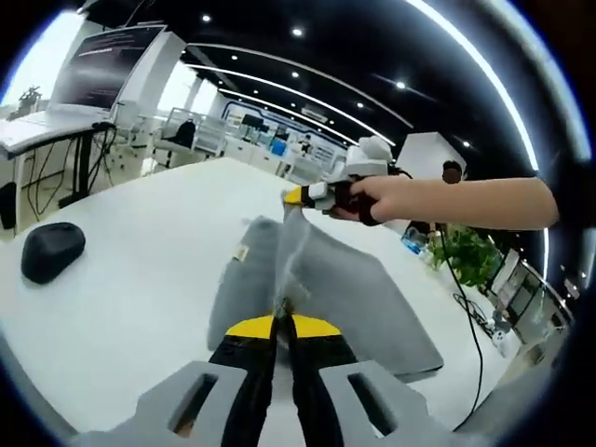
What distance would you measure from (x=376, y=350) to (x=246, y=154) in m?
2.78

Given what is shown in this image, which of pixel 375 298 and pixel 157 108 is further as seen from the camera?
pixel 157 108

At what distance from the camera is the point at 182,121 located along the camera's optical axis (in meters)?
2.20

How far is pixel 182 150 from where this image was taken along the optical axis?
2.05 meters

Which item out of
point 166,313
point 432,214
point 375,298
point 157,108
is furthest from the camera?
point 157,108

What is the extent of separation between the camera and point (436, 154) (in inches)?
106.58

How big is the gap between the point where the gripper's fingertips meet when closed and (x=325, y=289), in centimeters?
18.9

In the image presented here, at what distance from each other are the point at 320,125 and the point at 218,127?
3.67 m

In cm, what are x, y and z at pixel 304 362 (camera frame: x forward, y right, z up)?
(6.5, 0.5, -5.4)

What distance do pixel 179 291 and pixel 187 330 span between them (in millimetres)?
49

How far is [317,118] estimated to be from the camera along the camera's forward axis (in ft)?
16.80

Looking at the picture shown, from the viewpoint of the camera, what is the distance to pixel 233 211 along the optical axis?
41.7 centimetres

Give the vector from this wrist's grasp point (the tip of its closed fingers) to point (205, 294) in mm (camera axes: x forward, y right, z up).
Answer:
(66, -89, -23)

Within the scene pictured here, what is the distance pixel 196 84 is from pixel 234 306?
6.41 metres

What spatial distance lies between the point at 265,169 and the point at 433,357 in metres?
2.74

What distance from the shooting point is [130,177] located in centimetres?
179.2

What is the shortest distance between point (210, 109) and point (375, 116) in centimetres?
494.5

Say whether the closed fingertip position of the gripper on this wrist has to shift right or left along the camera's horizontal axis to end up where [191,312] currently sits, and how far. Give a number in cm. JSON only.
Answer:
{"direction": "left", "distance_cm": 9.4}

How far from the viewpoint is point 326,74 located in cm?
309.0

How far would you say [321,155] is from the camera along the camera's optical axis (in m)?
5.53

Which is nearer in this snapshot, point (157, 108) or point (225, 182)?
point (225, 182)

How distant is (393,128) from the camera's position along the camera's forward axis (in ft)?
13.58

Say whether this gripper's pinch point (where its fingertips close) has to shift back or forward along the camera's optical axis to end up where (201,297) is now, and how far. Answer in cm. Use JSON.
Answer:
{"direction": "forward", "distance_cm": 6.1}

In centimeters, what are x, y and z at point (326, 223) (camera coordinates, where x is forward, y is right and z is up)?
(65.5, 12.0, 1.3)

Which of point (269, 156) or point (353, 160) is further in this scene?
point (269, 156)

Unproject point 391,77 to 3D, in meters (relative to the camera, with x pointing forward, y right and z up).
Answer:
(2.286, 1.705, 2.515)

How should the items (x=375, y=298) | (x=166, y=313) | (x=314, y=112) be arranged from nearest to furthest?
(x=166, y=313) → (x=375, y=298) → (x=314, y=112)
